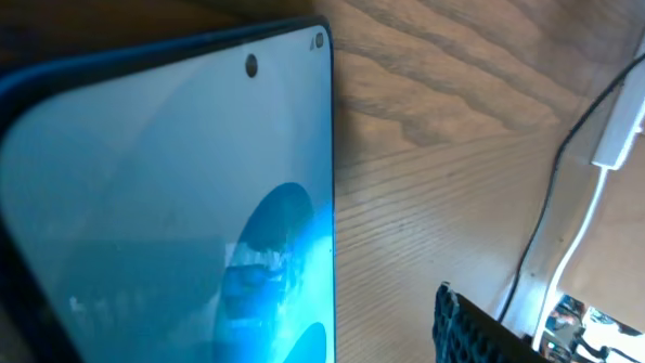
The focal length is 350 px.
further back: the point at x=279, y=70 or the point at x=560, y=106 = the point at x=560, y=106
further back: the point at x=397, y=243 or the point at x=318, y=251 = the point at x=397, y=243
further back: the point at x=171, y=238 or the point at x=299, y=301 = the point at x=299, y=301
